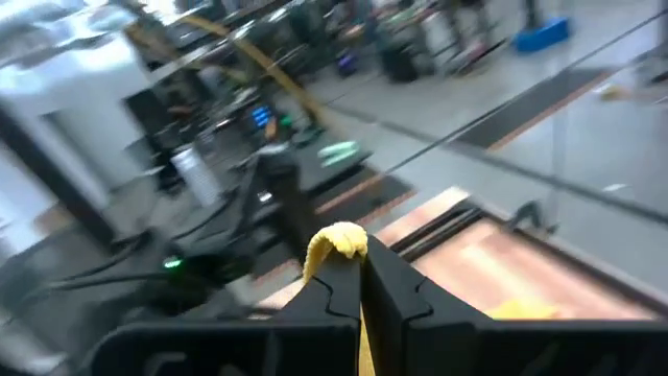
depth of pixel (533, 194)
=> 204 cm.
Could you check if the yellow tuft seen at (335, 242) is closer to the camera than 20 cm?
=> Yep.
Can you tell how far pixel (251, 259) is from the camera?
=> 43 cm.
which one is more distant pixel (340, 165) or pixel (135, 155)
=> Pixel (135, 155).
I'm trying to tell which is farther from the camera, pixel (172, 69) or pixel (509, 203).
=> Pixel (172, 69).
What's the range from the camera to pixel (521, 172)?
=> 227 cm.
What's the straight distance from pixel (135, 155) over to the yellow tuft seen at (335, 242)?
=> 401 cm.
